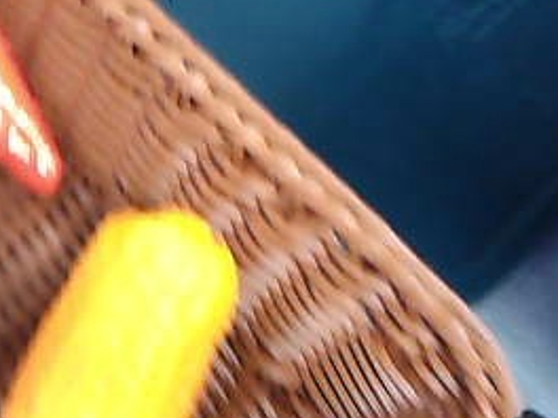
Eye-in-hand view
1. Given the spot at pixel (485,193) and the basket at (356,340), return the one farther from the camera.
The spot at pixel (485,193).
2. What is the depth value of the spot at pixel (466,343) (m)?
About 0.24m.
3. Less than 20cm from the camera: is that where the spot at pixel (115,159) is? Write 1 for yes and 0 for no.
0
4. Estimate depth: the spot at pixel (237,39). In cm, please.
About 34cm.
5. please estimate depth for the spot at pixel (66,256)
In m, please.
About 0.29m.
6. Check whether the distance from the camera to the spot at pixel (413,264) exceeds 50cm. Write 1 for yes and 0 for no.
0
